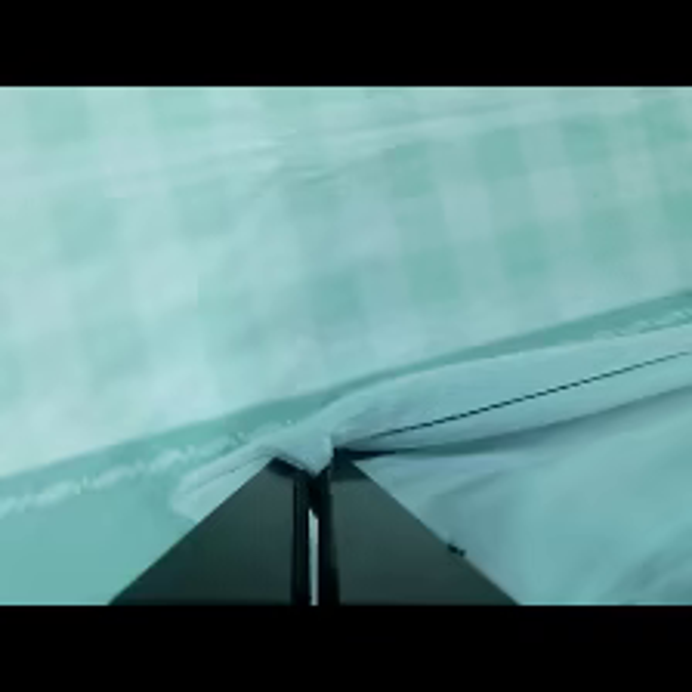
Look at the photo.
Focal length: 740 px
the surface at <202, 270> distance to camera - 19.6 in
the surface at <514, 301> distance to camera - 21.9 in
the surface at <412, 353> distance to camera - 20.9 in
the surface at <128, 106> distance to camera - 19.5 in
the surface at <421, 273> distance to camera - 21.2 in
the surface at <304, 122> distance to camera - 20.7 in
